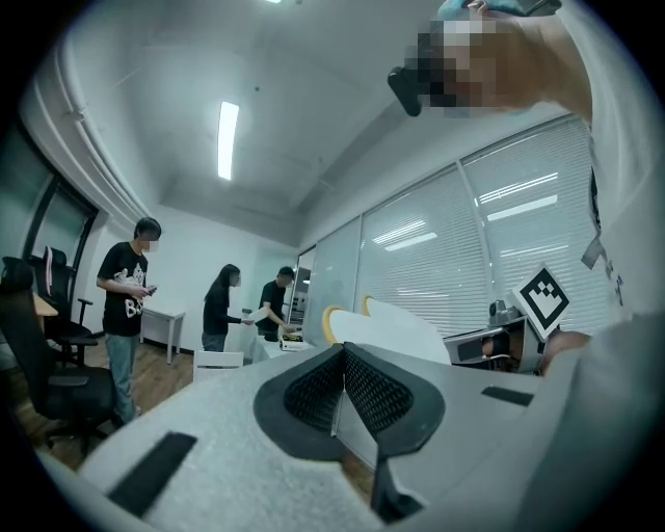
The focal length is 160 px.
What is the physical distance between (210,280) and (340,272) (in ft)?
7.704

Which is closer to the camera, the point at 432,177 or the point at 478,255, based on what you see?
the point at 478,255

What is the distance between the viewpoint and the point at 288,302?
3068mm

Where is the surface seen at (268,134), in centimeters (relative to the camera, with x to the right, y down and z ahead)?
(-98.4, -191.4, 175.2)

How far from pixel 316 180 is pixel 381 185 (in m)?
1.369

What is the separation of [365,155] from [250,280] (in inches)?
113.30

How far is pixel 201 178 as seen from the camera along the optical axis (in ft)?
8.006

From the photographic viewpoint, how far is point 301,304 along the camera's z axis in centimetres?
306.3

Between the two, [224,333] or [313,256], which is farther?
[313,256]

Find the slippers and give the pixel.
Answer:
(391, 326)

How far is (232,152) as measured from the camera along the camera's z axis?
142.2cm

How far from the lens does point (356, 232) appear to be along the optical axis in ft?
5.675

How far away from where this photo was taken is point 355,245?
5.515 feet

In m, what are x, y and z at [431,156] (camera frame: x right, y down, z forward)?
(0.819, -0.964, 1.070)

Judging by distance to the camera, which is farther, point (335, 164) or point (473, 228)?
point (335, 164)

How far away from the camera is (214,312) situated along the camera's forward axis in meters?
1.259

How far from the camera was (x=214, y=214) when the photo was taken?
2.565 m

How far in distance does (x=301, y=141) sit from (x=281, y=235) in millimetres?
1915
